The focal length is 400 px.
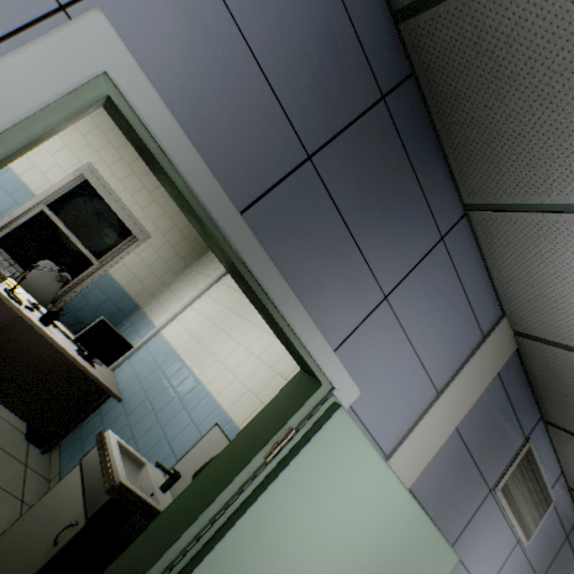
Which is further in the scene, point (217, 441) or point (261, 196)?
point (217, 441)

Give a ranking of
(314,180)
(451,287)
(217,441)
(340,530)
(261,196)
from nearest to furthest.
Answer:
1. (261,196)
2. (314,180)
3. (340,530)
4. (451,287)
5. (217,441)

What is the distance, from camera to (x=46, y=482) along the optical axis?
3.69 m

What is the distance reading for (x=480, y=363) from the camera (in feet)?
8.19

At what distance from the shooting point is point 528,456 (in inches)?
122

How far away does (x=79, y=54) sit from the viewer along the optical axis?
45.5 inches

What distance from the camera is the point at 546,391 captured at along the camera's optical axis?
279cm

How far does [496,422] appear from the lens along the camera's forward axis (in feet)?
9.14

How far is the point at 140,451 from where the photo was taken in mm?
3410

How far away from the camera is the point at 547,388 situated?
2.75 m

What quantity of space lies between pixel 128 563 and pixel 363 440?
3.77 feet

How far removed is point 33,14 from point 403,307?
1888 millimetres

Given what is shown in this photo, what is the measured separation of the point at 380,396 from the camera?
7.01 feet

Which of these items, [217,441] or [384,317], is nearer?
[384,317]

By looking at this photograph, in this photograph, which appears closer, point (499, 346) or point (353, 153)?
point (353, 153)

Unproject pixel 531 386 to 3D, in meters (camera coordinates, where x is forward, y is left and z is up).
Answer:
(2.91, -1.79, -0.73)

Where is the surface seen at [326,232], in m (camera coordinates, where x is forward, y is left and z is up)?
(1.76, -0.18, 0.25)

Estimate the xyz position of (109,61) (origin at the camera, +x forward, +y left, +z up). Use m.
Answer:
(1.20, 0.55, 0.70)

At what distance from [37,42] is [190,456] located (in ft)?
8.95

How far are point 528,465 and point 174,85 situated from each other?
11.7 ft

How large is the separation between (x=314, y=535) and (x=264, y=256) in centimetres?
133

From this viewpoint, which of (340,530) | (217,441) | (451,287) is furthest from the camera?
(217,441)

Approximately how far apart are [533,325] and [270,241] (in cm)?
180
